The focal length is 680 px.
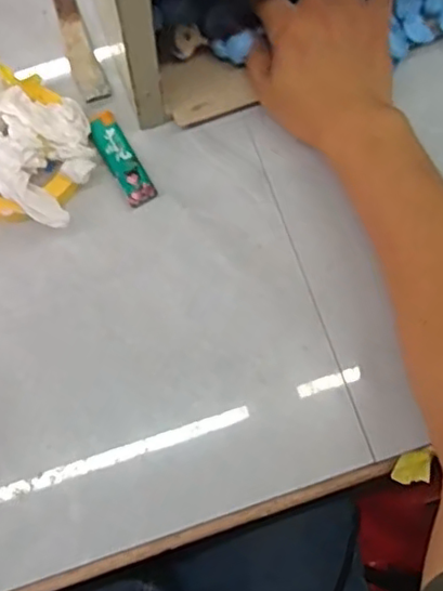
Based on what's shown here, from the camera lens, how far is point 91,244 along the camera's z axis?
508 mm

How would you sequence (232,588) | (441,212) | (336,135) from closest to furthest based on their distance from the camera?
(441,212) < (336,135) < (232,588)

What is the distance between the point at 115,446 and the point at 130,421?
20 mm

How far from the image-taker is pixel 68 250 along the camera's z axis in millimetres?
507

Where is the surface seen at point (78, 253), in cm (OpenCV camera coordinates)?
(-10.7, -3.1, 50.7)

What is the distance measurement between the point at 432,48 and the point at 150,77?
0.783ft

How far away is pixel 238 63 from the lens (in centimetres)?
51.7

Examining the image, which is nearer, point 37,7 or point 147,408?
point 147,408

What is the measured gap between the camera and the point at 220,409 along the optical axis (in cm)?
47.5

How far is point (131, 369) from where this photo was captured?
48.6 cm

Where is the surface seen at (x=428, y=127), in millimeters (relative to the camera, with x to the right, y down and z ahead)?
(163, -133, 536)

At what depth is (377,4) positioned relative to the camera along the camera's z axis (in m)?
0.50

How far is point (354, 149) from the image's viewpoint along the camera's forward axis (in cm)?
46.4

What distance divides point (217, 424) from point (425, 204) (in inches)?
8.03

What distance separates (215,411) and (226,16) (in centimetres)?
29.4

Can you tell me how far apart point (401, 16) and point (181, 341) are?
0.999 ft

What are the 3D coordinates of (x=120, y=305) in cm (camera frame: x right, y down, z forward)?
(-7.4, 0.8, 49.9)

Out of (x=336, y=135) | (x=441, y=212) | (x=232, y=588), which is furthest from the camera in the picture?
(x=232, y=588)

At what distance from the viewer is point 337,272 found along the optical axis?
1.629 feet

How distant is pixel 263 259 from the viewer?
1.656 ft

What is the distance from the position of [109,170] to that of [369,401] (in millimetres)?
256

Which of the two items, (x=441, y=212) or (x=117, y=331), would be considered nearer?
(x=441, y=212)
